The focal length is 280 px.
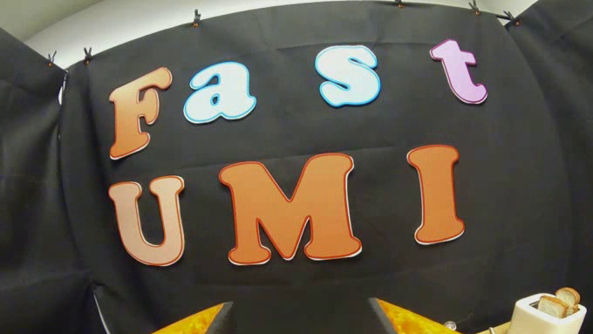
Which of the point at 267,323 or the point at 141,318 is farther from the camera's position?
the point at 141,318

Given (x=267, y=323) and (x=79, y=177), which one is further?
(x=79, y=177)

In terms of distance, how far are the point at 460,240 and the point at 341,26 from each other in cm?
83.8

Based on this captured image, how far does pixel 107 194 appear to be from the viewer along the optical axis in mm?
890

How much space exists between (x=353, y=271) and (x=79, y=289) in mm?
1030

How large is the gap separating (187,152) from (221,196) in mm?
199

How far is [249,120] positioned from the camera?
0.808 m

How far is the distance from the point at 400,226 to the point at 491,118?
1.488 ft

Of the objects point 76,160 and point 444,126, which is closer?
point 444,126

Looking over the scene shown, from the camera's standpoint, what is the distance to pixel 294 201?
72.3 centimetres

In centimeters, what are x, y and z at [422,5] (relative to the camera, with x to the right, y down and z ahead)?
(46.7, -69.4, 80.3)

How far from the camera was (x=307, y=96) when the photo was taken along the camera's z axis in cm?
79.4

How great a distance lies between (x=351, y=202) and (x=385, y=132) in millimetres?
238

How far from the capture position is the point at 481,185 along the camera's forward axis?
634 millimetres

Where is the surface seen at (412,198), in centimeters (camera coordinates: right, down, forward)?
(30.4, 9.0, 68.1)

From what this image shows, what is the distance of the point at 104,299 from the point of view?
0.824 m

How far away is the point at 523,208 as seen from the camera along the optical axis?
1.896ft

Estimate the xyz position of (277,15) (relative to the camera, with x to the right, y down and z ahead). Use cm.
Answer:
(-6.7, -64.3, 89.8)

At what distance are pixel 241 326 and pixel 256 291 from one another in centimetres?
15.2

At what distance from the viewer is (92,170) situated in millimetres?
899

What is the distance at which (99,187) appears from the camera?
901 mm
